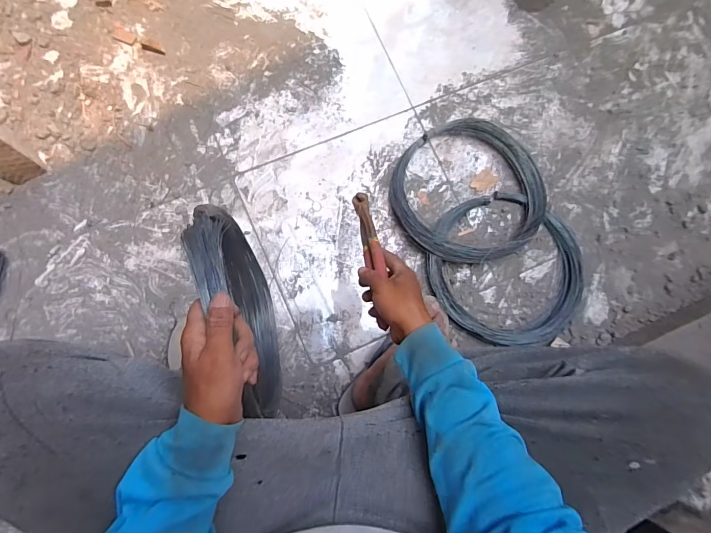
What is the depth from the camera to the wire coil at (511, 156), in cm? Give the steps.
Edges: (388, 192), (546, 192)
Actual size across the line of sight ≈ 31.0 cm
Size in the image = 546 − 388 = 158 px
Focal length ≈ 400 px
Depth = focal length × actual size ÷ size in the image = 400 × 31.0 ÷ 158 = 78.5 cm
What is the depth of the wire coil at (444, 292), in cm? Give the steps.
Edges: (424, 270), (583, 270)
Actual size across the line of sight ≈ 31.0 cm
Size in the image = 583 − 424 = 159 px
Depth = focal length × actual size ÷ size in the image = 400 × 31.0 ÷ 159 = 78.0 cm
